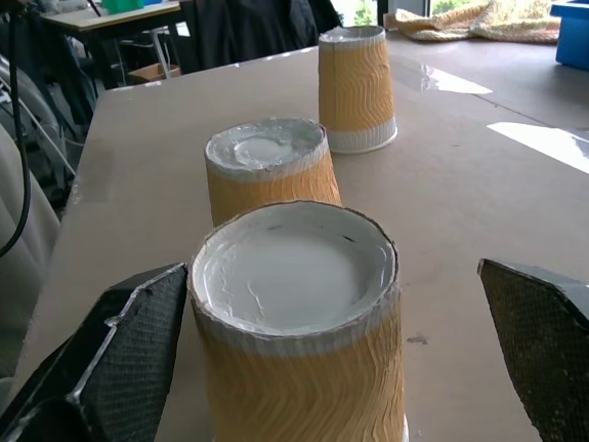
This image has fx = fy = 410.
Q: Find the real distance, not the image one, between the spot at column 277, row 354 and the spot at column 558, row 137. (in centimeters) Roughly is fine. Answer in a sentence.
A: Between the spot at column 277, row 354 and the spot at column 558, row 137, the distance is 33 cm.
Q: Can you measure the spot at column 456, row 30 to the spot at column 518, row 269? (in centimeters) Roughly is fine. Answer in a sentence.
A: Between the spot at column 456, row 30 and the spot at column 518, row 269, the distance is 63 cm.
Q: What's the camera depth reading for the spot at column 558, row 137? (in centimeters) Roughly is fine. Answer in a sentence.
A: Judging by eye, the spot at column 558, row 137 is 31 cm from the camera.
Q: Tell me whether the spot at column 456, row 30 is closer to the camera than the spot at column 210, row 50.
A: Yes
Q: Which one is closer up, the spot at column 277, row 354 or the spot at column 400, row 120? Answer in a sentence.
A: Between the spot at column 277, row 354 and the spot at column 400, row 120, the one closer to the camera is the spot at column 277, row 354.
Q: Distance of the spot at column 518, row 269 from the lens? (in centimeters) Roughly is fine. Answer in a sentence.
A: Looking through the camera, the spot at column 518, row 269 is about 9 cm away.
